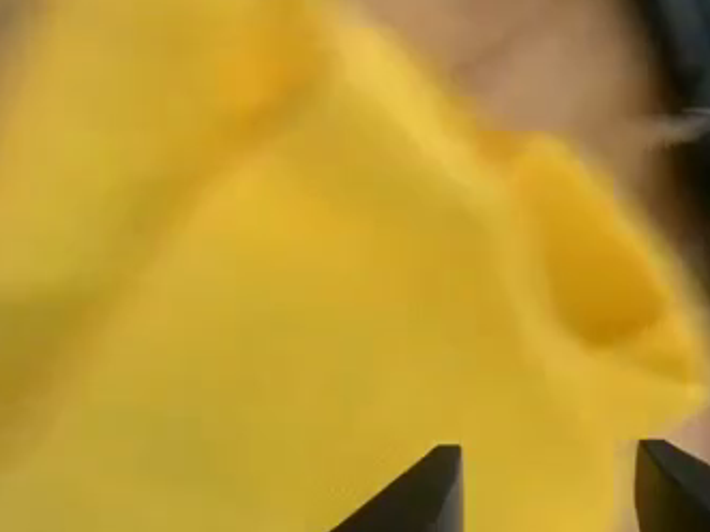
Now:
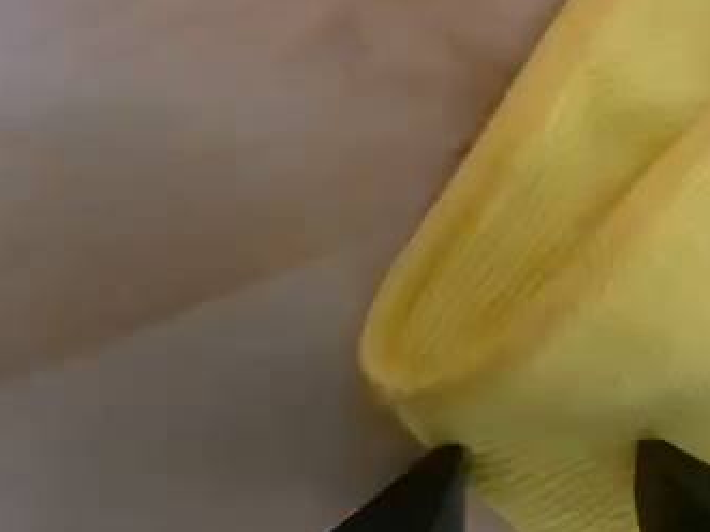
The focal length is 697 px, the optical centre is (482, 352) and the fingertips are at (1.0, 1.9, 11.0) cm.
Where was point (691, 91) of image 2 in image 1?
[59, 274]
